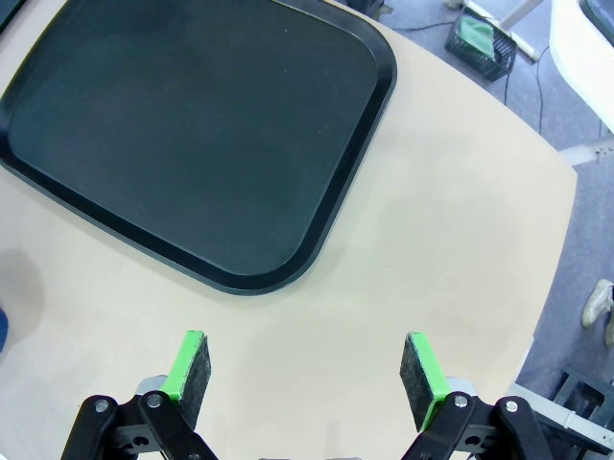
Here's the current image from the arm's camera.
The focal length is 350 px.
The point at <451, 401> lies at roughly 8.0 centimeters from the camera.
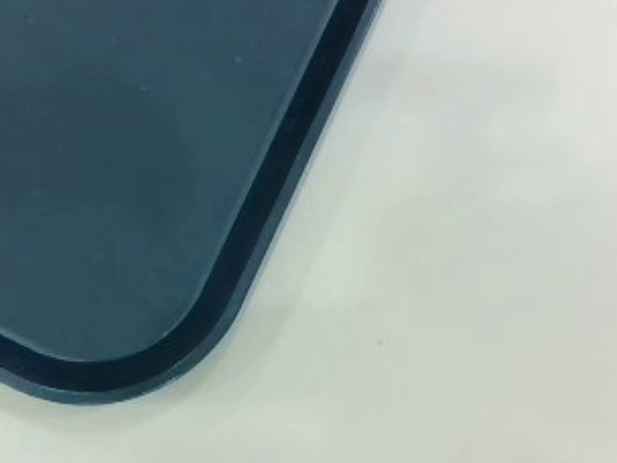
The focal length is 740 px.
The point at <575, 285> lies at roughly 31.2 centimeters from the camera.
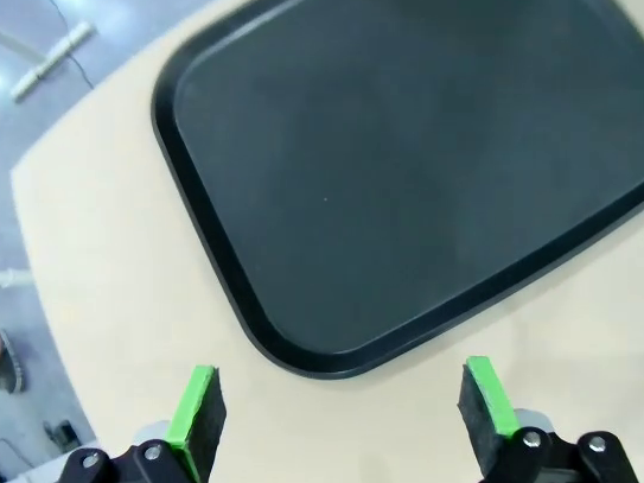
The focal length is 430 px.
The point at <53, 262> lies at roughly 31.3 centimeters from the camera.
